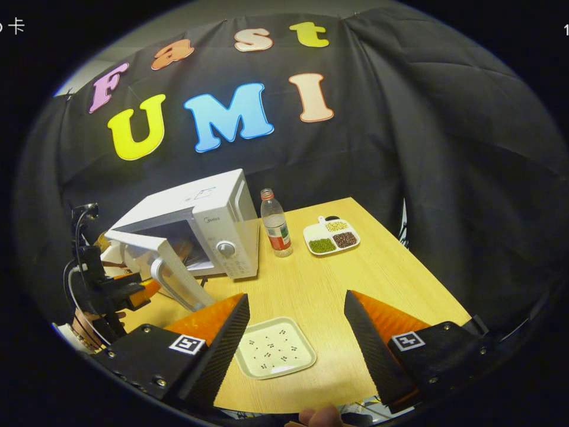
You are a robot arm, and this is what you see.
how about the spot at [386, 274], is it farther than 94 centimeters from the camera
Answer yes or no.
No.
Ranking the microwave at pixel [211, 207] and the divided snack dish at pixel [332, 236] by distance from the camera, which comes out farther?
the divided snack dish
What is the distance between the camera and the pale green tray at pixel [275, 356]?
The depth is 26.2 centimeters.
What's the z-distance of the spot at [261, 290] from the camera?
Depth: 43.7 centimeters.
